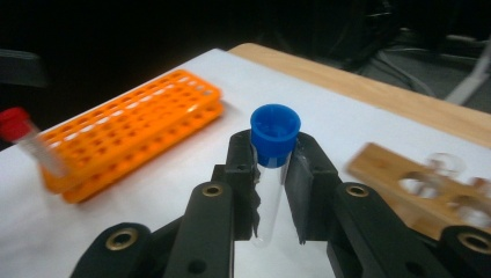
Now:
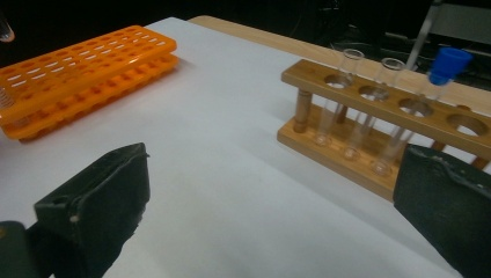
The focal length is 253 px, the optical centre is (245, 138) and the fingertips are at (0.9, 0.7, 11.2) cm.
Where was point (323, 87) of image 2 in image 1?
[401, 195]
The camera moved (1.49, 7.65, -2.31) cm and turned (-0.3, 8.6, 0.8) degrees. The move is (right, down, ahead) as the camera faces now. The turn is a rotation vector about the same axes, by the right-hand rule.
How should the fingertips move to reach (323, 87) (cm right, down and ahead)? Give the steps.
In image 1: (401, 195)
Lens distortion: small
Without the rotation = (401, 195) rotated by (0.3, -8.6, -0.8) degrees = (353, 188)
Disparity in y = 188 - 87 = 101 px
Pixels from centre = 188 - 138 = 50 px
Depth = (focal length × move down - pixels from centre × move ahead) / disparity = (253 × 7.65 - 50 × (-2.31)) / 101 = (1935.45 - (-115.5)) / 101 = 2050.95 / 101 = 20.3 cm
Right of the camera = (x - centre x) × depth / focal length = (323 - 245) × 20.3 / 253 = 6.3 cm
Down from the camera = (y - centre y) × depth / focal length = (87 - 138) × 20.3 / 253 = -4.1 cm
Offset = (right, down, depth) - fingertips = (6.3, -4.1, 20.3) - (0.9, 0.7, 11.2) = (5.4, -4.8, 9.1) cm
Is that point where the fingertips would close? no
